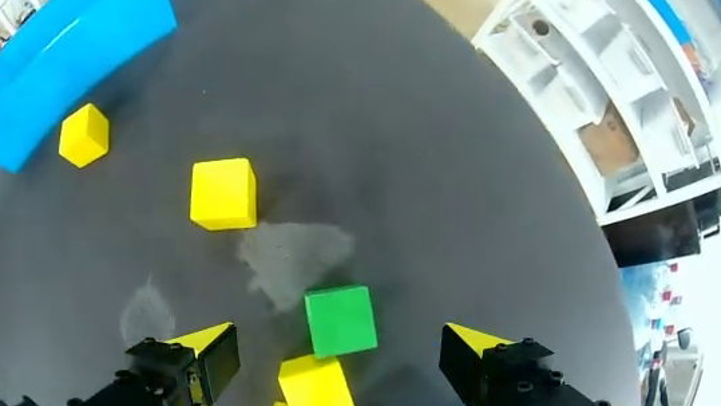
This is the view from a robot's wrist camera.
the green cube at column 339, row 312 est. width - 2.8 cm
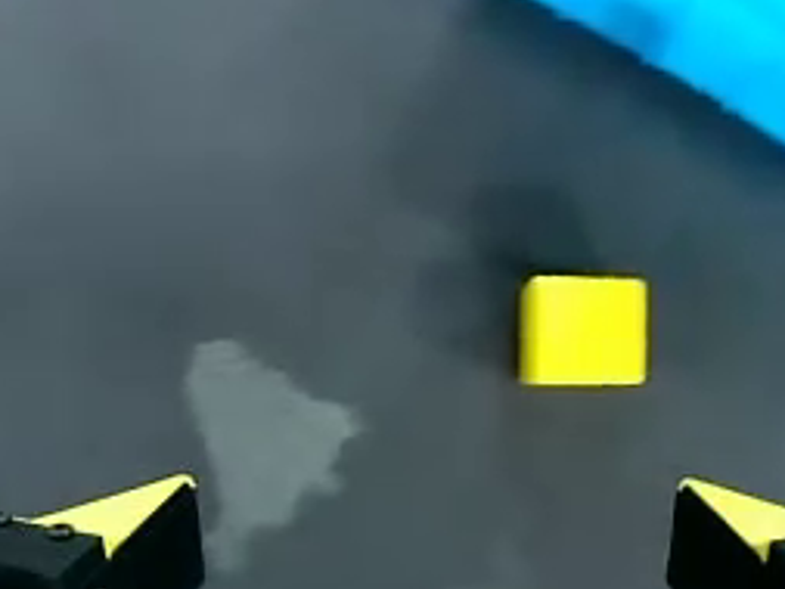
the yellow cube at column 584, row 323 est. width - 3.5 cm
